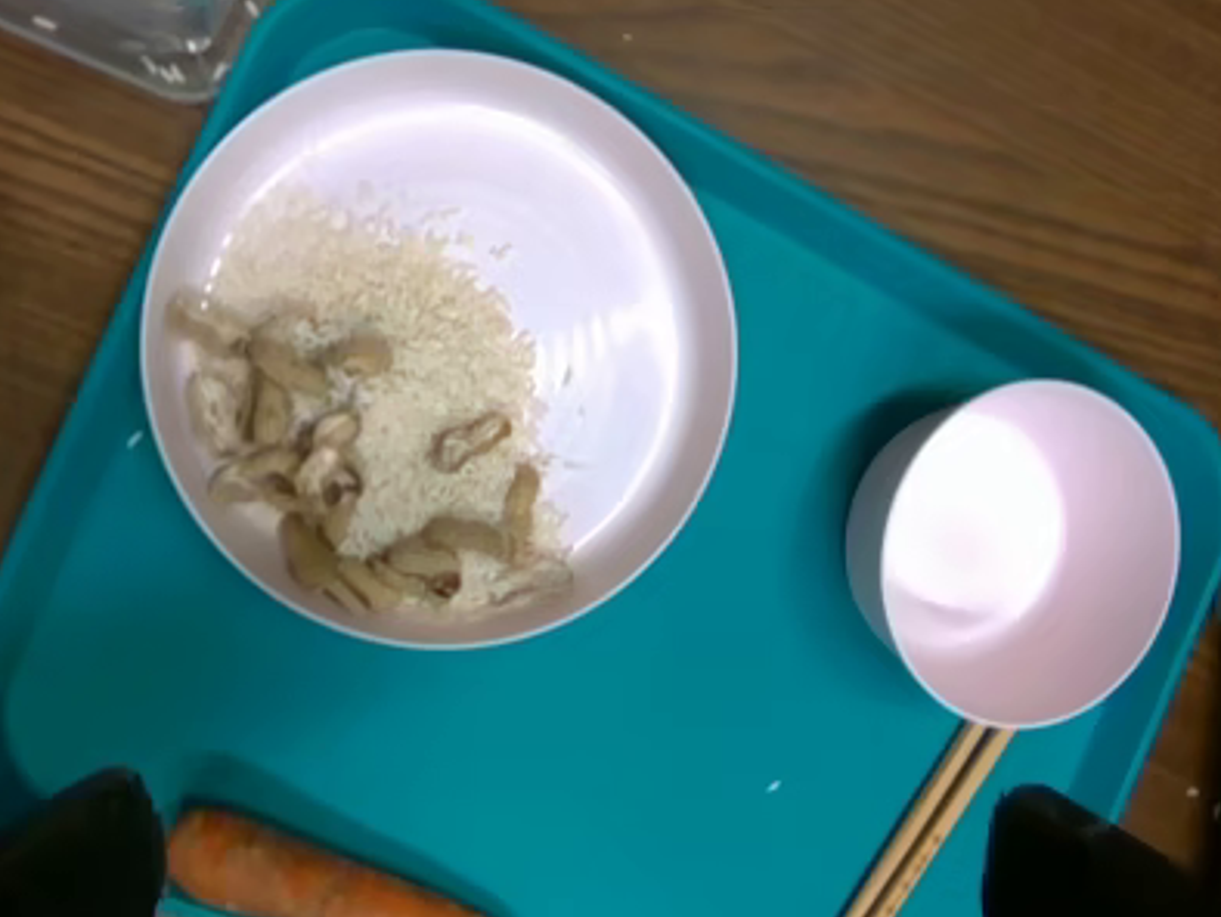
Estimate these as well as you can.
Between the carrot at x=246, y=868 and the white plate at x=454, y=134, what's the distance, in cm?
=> About 23.7 cm
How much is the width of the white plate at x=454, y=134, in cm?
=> About 18.6 cm
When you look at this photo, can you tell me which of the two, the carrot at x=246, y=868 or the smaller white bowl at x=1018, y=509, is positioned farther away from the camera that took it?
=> The smaller white bowl
